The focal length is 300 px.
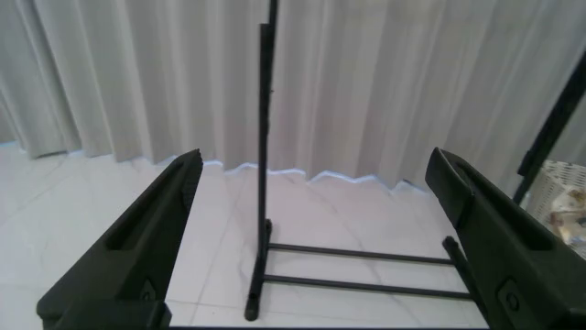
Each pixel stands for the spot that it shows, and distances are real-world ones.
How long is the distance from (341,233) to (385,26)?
0.853 meters

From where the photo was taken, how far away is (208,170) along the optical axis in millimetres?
1486

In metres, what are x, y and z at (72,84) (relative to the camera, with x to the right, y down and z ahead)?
(-1.013, -0.384, 1.349)

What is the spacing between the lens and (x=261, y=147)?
721 mm

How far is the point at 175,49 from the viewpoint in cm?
128.3

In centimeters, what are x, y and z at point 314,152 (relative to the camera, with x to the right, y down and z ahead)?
(10.8, -7.3, 144.3)

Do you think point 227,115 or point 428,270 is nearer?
point 428,270

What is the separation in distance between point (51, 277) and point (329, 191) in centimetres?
108.1

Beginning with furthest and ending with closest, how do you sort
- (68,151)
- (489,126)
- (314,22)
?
1. (68,151)
2. (489,126)
3. (314,22)

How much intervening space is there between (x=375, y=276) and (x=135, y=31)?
1356 mm

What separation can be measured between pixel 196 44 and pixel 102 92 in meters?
0.498

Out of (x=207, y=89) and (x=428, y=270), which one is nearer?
(x=428, y=270)

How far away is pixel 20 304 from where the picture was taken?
82.1cm

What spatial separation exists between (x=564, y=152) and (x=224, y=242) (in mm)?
1596

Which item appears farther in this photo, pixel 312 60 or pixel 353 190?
pixel 353 190

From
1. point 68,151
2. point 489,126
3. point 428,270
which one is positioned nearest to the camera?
point 428,270

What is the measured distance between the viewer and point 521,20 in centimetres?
115.5

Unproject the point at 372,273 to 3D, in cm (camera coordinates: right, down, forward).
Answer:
(27.4, 36.3, 101.8)

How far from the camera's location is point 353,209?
132.4 cm

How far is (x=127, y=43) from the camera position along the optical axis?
4.123 ft

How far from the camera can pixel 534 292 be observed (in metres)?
0.125

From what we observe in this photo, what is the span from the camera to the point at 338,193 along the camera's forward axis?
1.418 meters

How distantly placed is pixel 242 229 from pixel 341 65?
81.1 centimetres
